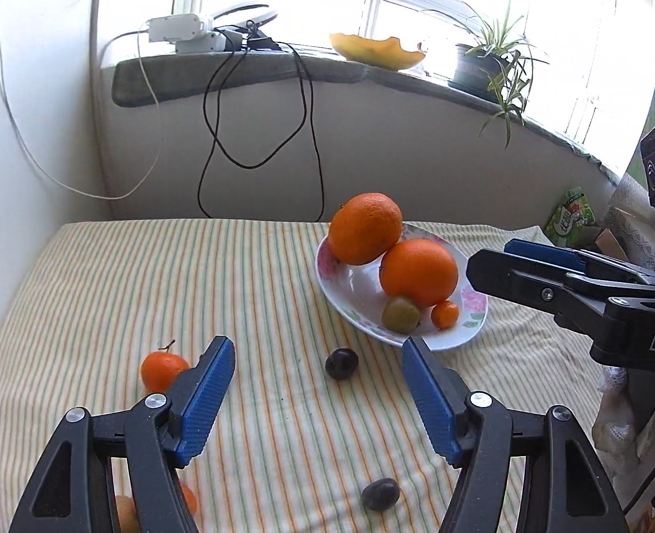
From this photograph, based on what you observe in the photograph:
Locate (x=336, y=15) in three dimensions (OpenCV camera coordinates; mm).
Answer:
(44, -1019, 898)

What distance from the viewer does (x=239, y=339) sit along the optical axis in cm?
23.4

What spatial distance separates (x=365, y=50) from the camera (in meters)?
0.406

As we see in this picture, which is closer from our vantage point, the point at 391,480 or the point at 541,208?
the point at 391,480

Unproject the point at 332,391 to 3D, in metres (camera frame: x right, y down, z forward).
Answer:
(0.004, 0.095, 0.215)

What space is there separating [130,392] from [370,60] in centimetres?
56.3

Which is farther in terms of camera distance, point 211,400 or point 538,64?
point 538,64

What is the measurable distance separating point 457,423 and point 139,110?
54.2 centimetres

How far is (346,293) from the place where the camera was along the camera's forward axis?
0.893 ft

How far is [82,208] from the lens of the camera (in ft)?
1.179

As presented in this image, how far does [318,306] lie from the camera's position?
27.6 cm

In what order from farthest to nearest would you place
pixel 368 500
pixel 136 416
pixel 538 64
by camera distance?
pixel 538 64 > pixel 368 500 > pixel 136 416

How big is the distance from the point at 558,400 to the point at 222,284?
36.5cm

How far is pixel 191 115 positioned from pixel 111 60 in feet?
0.666

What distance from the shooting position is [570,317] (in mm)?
79

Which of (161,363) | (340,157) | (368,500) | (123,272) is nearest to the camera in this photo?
(368,500)

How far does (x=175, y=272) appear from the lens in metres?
0.272

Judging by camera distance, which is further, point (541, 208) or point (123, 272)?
point (541, 208)

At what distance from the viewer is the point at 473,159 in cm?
57.3

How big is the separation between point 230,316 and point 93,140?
43.0 centimetres

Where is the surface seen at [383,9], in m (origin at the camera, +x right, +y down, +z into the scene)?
(0.246, -1.068, 0.890)

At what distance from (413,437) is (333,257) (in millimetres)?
180

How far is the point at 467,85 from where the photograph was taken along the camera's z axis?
1.703ft
